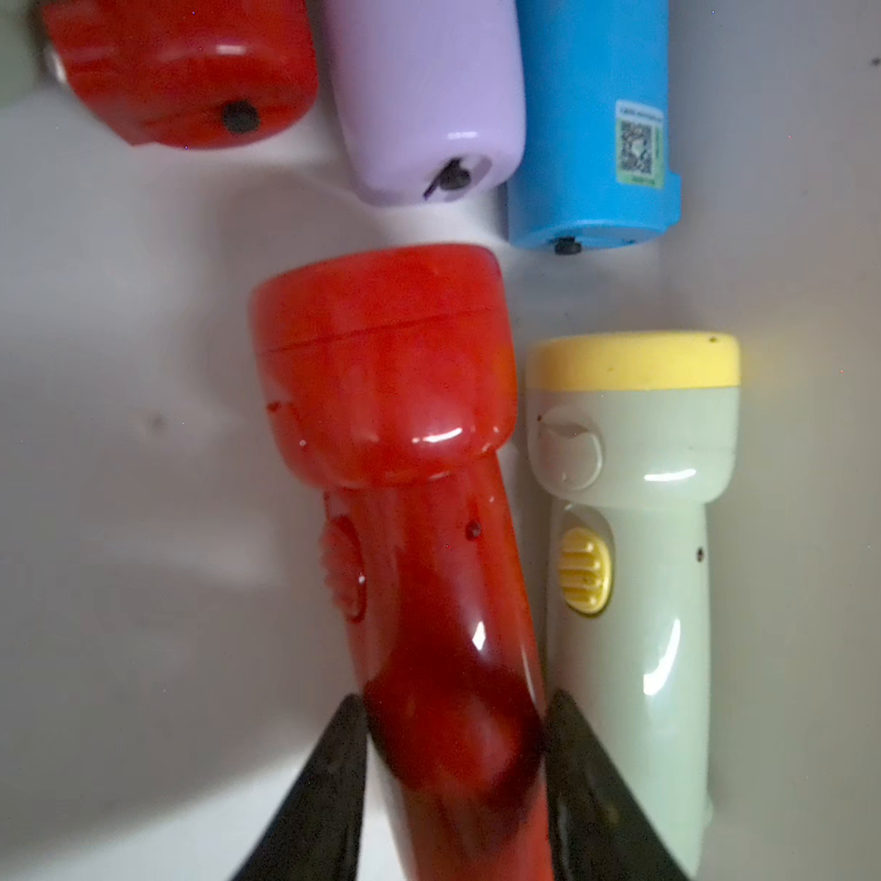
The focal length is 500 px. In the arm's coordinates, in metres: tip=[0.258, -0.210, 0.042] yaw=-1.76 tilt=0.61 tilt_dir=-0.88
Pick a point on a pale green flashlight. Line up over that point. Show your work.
Pale green flashlight: pixel (628, 474)
Going straight down, the gripper lands at: (453, 710)
Error right in the picture ≈ 0.032 m
Error up in the picture ≈ 0.043 m
Picture right, in the arm's axes = (cos(yaw), sin(yaw)) = (cos(-1.76), sin(-1.76)) = (-0.188, -0.982)
Picture up, in the arm's axes = (-sin(yaw), cos(yaw)) = (0.982, -0.188)
Move = error right × picture right + error up × picture up = 0.032 × (-0.188, -0.982) + 0.043 × (0.982, -0.188) = (0.036, -0.040) m
Goal = tip + move = (0.258, -0.210) + (0.036, -0.040) = (0.294, -0.250) m
Length of the move = √(0.036² + (-0.040)²) = 0.054 m
Already lined up (within 0.02 m)? 0.054 ≥ 0.02, so no
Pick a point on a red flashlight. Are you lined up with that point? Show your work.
Red flashlight: pixel (391, 396)
Going straight down, the gripper lands at: (453, 710)
Error right in the picture ≈ -0.017 m
Error up in the picture ≈ 0.056 m
Picture right, in the arm's axes = (cos(yaw), sin(yaw)) = (cos(-1.76), sin(-1.76)) = (-0.188, -0.982)
Picture up, in the arm's axes = (-sin(yaw), cos(yaw)) = (0.982, -0.188)
Move = error right × picture right + error up × picture up = -0.017 × (-0.188, -0.982) + 0.056 × (0.982, -0.188) = (0.058, 0.006) m
Goal = tip + move = (0.258, -0.210) + (0.058, 0.006) = (0.316, -0.204) m
Length of the move = √(0.058² + 0.006²) = 0.058 m
Lined up (within 0.02 m)? 0.058 ≥ 0.02, so no
